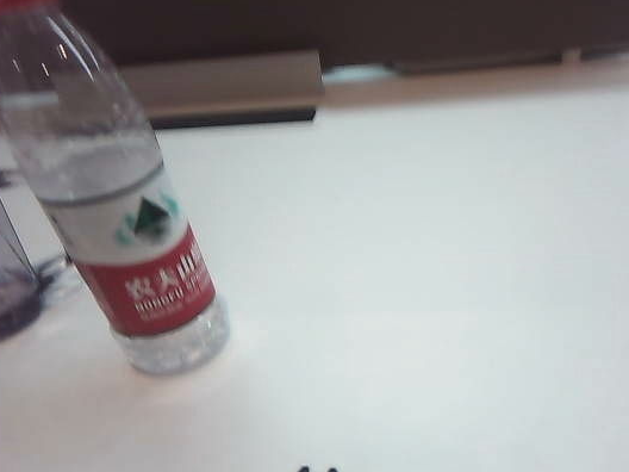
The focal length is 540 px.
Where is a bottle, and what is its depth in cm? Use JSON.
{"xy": [79, 130], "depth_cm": 24.1}
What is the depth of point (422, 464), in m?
0.266
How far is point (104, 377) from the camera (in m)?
0.337
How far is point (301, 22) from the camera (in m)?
0.683
